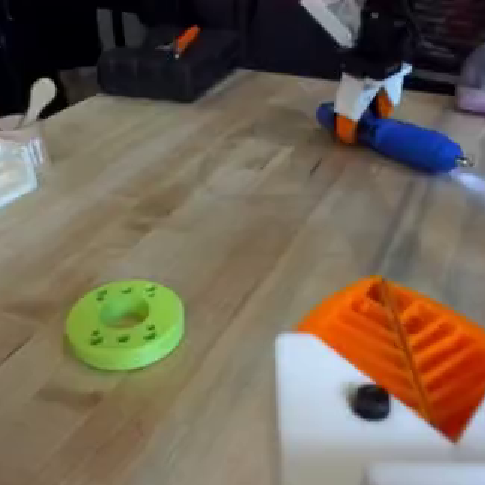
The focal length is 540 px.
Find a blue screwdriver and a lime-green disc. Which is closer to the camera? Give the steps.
Blue screwdriver: at (418, 146), depth ≈ 64.8 cm
Lime-green disc: at (126, 318), depth ≈ 43.2 cm
Comparison: 43.2 < 64.8
Closer to the camera: lime-green disc
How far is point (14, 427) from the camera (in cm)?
35.4
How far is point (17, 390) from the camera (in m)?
0.38
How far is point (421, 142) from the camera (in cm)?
64.4
